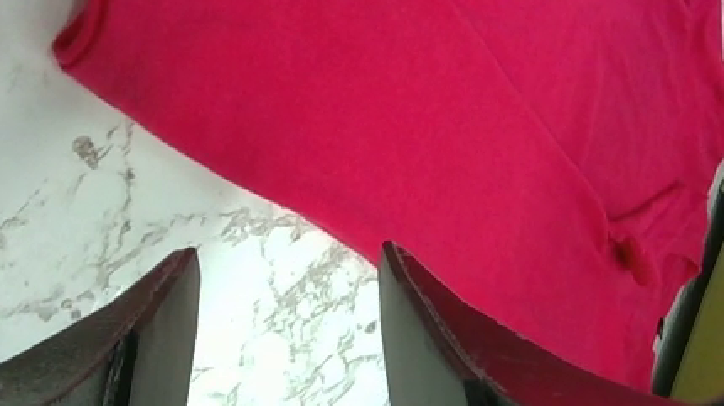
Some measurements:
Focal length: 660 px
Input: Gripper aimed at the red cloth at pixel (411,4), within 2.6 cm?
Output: no
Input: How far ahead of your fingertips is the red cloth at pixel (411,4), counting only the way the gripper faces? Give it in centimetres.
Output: Estimated 15.0 cm.
